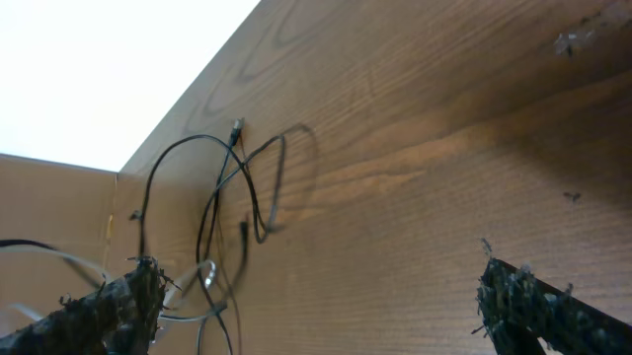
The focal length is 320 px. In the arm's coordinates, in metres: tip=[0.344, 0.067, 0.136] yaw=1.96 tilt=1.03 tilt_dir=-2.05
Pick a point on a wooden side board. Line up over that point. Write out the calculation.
Wooden side board: pixel (470, 124)
Where the gripper would land: (492, 282)
Gap right in the picture ≈ 0.001 m
Gap up in the picture ≈ 0.101 m
Picture right, in the arm's axes = (cos(yaw), sin(yaw)) = (cos(1.96), sin(1.96)) = (-0.379, 0.925)
Picture up, in the arm's axes = (-sin(yaw), cos(yaw)) = (-0.925, -0.379)
Move = gap right × picture right + gap up × picture up = 0.001 × (-0.379, 0.925) + 0.101 × (-0.925, -0.379) = (-0.094, -0.037) m
Goal = tip + move = (0.344, 0.067) + (-0.094, -0.037) = (0.250, 0.030) m
Distance to move = √((-0.094)² + (-0.037)²) = 0.101 m
Lined up already (within 0.02 m)? 0.101 ≥ 0.02, so no
